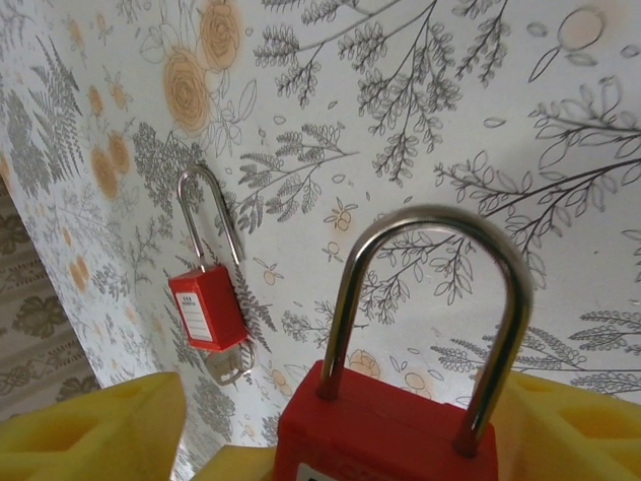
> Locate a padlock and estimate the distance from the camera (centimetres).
x=387, y=433, 7.5cm
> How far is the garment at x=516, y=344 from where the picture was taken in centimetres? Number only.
no garment in this image
